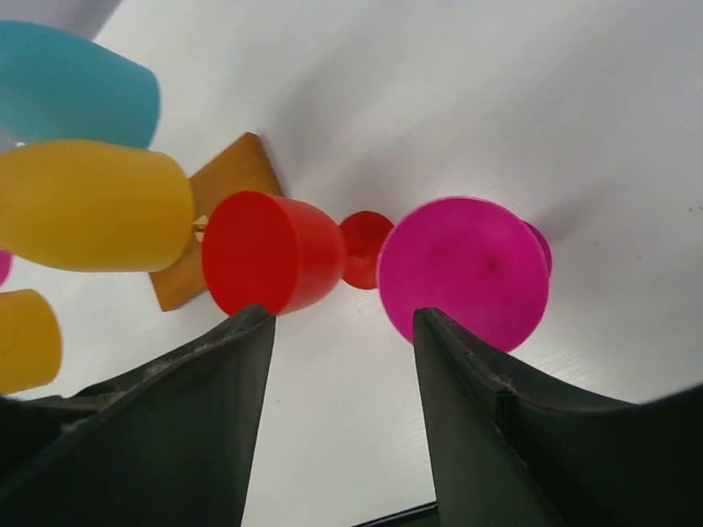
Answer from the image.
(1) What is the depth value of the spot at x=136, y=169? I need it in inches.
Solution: 10 in
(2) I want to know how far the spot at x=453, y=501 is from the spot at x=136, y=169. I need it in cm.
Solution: 24 cm
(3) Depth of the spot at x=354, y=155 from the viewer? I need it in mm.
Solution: 414 mm
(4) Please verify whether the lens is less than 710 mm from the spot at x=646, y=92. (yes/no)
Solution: yes
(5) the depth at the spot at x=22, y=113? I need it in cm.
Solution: 25 cm
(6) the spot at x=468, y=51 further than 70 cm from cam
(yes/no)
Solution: no
